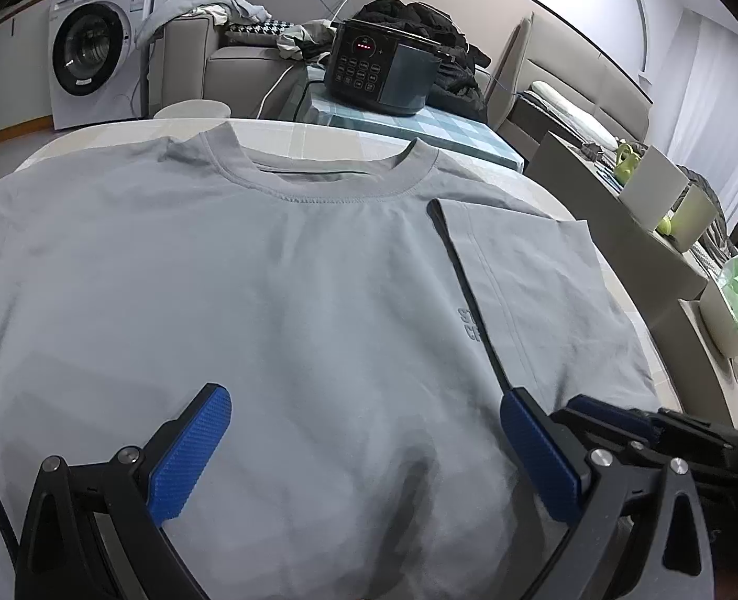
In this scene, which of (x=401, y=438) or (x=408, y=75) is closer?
(x=401, y=438)

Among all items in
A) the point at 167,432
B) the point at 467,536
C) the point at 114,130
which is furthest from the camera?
the point at 114,130

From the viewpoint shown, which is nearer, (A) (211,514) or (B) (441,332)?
(A) (211,514)

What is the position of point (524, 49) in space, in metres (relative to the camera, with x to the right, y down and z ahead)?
(1.220, -1.950, 1.719)

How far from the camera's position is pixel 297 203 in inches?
8.70

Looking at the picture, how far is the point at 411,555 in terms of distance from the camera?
0.348ft

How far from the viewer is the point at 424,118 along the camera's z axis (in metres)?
0.880

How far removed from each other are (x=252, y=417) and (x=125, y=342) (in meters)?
0.075

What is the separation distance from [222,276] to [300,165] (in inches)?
5.68

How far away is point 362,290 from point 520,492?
0.488ft

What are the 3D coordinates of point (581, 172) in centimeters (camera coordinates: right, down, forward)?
(54.7, -32.5, 64.8)

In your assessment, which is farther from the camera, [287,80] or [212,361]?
[287,80]

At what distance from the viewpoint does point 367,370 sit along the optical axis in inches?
6.31

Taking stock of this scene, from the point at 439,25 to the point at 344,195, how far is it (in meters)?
1.982

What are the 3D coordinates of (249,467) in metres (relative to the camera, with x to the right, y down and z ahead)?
(-0.050, 0.070, 0.114)

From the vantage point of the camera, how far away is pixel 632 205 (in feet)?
1.647

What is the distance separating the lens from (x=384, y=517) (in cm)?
11.6

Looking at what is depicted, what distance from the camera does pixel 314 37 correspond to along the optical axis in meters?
1.059

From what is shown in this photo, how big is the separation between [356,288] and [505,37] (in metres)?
2.824

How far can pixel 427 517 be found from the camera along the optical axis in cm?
11.9

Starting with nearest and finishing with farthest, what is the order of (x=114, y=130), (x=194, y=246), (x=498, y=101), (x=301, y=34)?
(x=194, y=246)
(x=114, y=130)
(x=301, y=34)
(x=498, y=101)

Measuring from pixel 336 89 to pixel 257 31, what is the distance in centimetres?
85.8

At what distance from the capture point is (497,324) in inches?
7.83
